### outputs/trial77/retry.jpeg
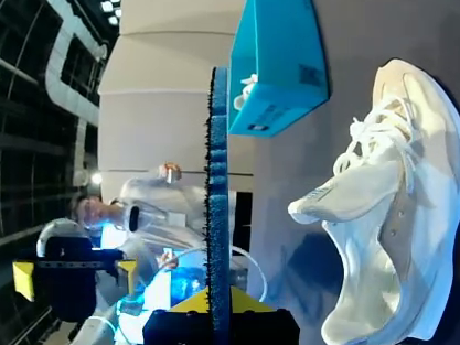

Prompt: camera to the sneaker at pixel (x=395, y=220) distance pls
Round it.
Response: Around 12 centimeters

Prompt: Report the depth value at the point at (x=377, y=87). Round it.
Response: Around 19 centimeters

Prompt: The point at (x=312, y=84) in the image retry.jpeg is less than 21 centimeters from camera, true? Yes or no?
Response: No

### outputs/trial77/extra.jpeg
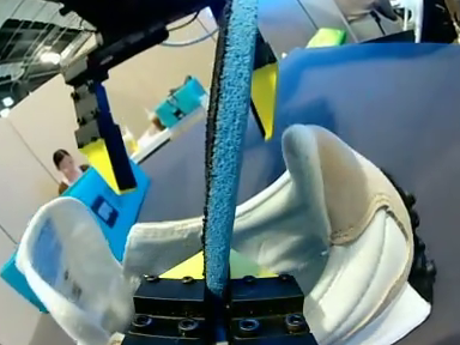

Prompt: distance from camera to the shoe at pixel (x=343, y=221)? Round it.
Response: Around 9 centimeters

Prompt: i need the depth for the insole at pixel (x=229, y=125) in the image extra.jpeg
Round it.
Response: Around 6 centimeters

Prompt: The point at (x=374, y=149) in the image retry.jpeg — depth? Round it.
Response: Around 17 centimeters

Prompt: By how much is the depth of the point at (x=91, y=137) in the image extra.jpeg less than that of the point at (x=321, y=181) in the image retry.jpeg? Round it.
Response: 29 centimeters

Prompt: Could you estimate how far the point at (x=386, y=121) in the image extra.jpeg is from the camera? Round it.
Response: Around 25 centimeters

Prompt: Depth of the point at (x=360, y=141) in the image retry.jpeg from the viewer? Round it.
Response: Around 19 centimeters

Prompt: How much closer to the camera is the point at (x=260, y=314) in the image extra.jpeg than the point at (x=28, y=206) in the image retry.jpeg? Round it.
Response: 373 centimeters

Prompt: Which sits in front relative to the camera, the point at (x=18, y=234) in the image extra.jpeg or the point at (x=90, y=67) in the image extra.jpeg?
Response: The point at (x=90, y=67) in the image extra.jpeg

